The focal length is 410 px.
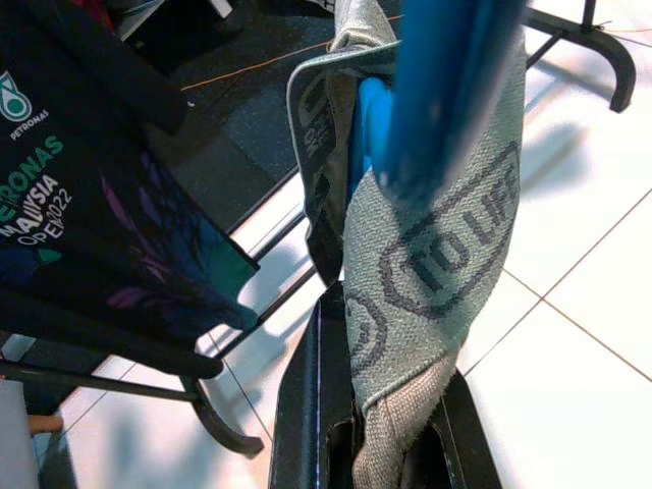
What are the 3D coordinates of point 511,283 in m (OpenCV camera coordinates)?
(0.352, 0.083, 0.768)

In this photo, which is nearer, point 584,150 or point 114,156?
point 114,156

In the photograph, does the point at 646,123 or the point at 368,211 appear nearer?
the point at 368,211

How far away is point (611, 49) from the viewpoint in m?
0.811

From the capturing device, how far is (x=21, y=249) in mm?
448

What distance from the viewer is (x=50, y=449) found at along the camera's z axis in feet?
3.447

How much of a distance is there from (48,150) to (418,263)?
522 millimetres

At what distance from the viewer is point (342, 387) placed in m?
0.064

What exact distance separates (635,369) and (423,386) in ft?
2.520

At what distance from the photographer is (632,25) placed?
0.907m

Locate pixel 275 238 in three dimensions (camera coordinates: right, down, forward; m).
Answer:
(-0.110, -0.001, 0.982)

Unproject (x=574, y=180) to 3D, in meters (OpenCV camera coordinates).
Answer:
(0.490, -0.113, 0.803)

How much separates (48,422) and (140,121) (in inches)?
37.91

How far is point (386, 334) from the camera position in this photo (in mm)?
64

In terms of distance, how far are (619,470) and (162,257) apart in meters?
0.727

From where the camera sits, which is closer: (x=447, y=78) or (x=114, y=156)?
(x=447, y=78)

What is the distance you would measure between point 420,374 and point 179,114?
0.564 meters

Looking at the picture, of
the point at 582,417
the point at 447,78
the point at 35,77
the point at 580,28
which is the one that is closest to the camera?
the point at 447,78

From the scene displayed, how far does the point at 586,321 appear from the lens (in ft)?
2.278

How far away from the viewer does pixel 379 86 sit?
75 millimetres

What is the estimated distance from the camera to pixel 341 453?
62 mm

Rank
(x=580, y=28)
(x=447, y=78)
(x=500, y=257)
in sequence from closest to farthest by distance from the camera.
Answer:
(x=447, y=78) < (x=500, y=257) < (x=580, y=28)

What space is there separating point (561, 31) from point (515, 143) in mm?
1023
